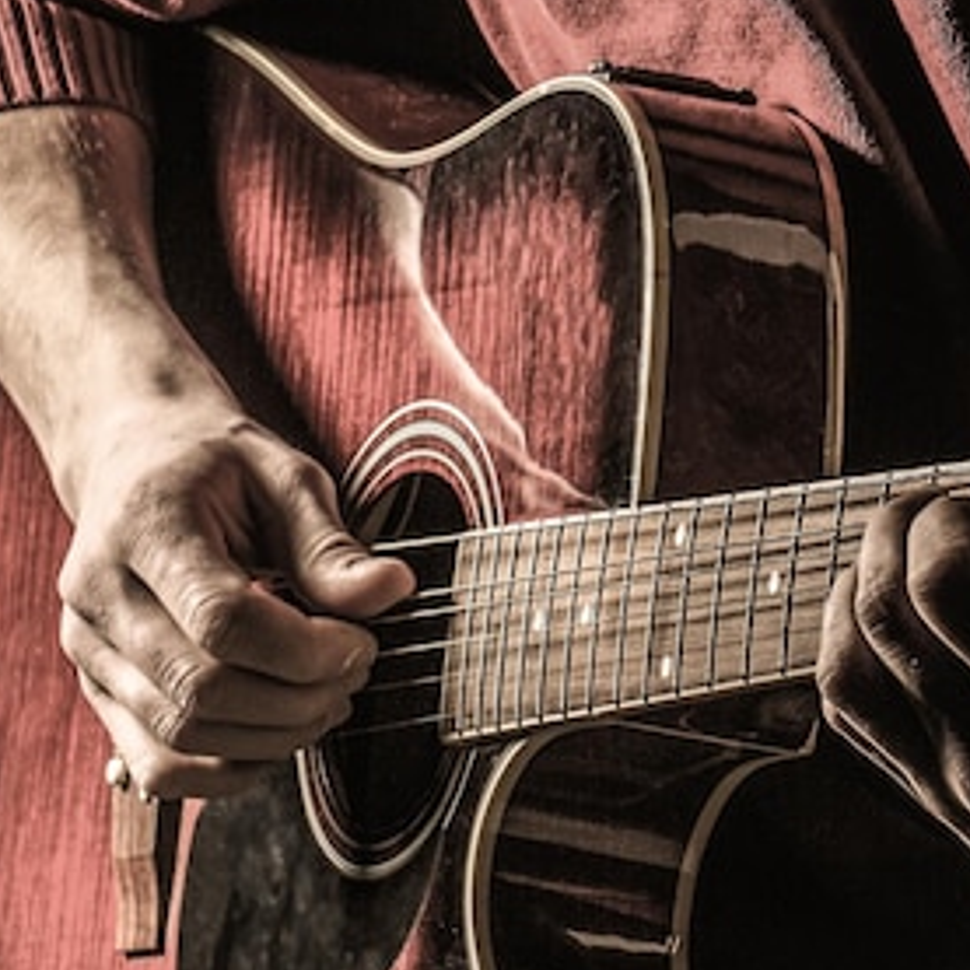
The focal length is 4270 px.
1. how far is it point (x=856, y=47) to the guitar soundhole seen at (x=397, y=702)
Answer in centimetres. Return JSON.
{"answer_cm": 20.2}
2. Distance from point (x=775, y=61) to point (x=961, y=404) (centimetres)? Return JSON.
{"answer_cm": 10.3}
3. Checking: how far is point (x=117, y=288) from my camera right now (centimetres)? Return JSON.
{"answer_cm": 116.3}
4. Please tell me the depth of the guitar soundhole as seen from the camera. Answer in centimetres. Return JSON.
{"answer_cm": 107.2}
5. Camera-to-point (x=856, y=47) range (centimetres)? Return JSON.
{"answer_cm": 107.5}
6. Is the gap between the camera and point (x=961, y=404) smaller than 50 centimetres? Return JSON.
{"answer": false}
7. Tell me how far into the scene point (x=775, y=61) sits, measured from the camera. Answer in centimetres. Return JSON.
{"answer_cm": 108.0}
